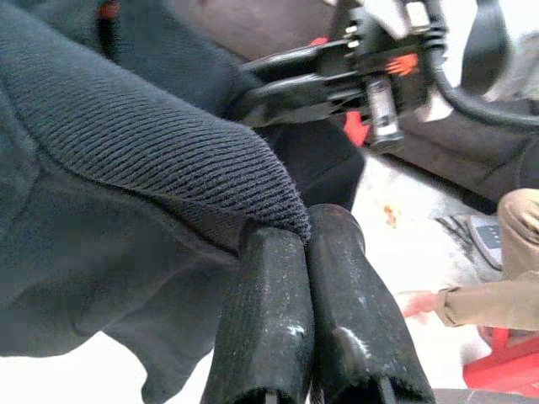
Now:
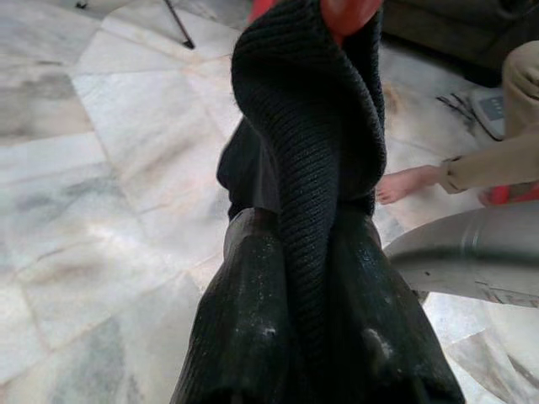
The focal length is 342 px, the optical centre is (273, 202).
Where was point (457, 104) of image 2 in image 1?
[455, 227]
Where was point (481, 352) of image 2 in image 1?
out of view
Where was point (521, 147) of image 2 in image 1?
[520, 291]
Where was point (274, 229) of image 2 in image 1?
on the gripper
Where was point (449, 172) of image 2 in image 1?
[446, 304]
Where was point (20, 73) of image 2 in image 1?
hidden
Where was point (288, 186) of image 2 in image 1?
moved
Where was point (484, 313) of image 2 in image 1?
out of view
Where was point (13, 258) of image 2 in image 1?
out of view
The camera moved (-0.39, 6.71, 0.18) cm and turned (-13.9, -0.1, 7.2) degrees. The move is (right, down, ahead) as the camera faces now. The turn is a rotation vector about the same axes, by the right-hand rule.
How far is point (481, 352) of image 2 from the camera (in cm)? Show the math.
In image 1: out of view, so can't triangulate
Estimated depth ~ 90.8 cm
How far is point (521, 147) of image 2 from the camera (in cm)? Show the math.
In image 1: (520, 291)
Lens distortion: small
Without the rotation = (520, 291) rotated by (13.9, 0.1, -7.2) degrees = (519, 176)
Parallax in y = 176 - 147 = 29 px
Pixels from centre = 176 - 202 = -26 px
Depth = (focal length * move down - pixels from centre * move ahead) / parallax = (342 * 6.71 - (-26) * 0.18) / 29 = (2294.82 - (-4.68)) / 29 = 2299.5 / 29 = 79.3 cm
